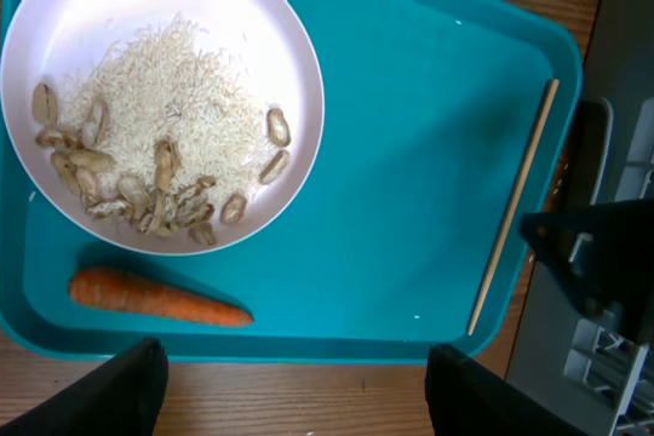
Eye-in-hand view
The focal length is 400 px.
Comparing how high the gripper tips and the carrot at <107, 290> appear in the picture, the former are lower.
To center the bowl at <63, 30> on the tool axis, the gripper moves 0.132 metres left and 0.071 metres up.
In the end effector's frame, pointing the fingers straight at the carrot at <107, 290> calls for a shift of 0.120 metres left and 0.077 metres down.
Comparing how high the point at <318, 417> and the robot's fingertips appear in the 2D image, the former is lower.
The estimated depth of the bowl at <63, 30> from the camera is 0.221 metres.
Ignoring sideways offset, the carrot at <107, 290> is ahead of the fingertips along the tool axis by 0.131 metres.
